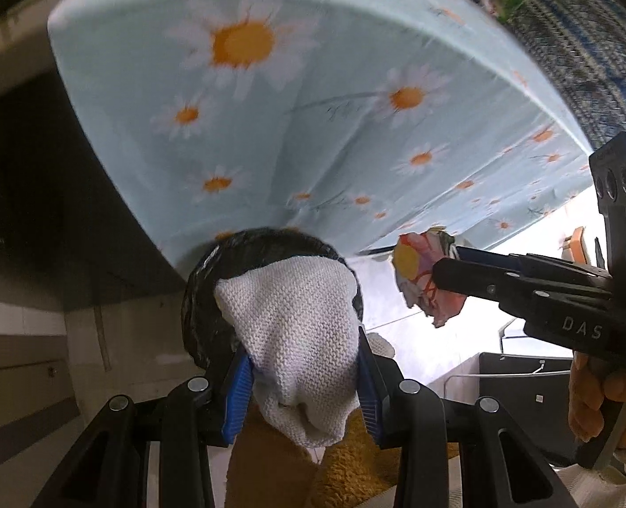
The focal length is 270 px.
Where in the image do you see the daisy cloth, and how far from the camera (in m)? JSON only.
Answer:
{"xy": [287, 117], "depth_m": 0.149}

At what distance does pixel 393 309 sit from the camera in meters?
1.06

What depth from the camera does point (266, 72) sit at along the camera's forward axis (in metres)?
0.11

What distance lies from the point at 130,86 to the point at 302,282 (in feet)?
0.39

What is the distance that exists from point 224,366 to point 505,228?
80.0cm

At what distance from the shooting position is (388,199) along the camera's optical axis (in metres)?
0.33

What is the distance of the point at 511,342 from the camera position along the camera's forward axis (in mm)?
1187

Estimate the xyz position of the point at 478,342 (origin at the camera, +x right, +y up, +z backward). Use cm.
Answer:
(86.7, -45.0, -118.3)

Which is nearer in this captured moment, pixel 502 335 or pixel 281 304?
pixel 281 304

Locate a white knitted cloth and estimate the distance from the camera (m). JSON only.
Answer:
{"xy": [296, 329], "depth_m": 0.097}

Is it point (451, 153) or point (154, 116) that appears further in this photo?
point (451, 153)

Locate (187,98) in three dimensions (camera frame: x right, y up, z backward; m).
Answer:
(-0.061, 0.078, -0.109)

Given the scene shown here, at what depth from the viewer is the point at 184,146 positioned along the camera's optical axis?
0.480 feet

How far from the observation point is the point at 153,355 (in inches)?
28.35

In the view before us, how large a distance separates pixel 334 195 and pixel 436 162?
0.12 m

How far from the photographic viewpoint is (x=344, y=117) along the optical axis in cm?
16.0

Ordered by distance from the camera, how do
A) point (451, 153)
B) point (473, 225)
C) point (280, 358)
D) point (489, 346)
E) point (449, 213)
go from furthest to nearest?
point (489, 346) > point (473, 225) > point (449, 213) > point (451, 153) > point (280, 358)

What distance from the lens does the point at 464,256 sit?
0.539 feet

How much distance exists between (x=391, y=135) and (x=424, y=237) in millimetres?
84
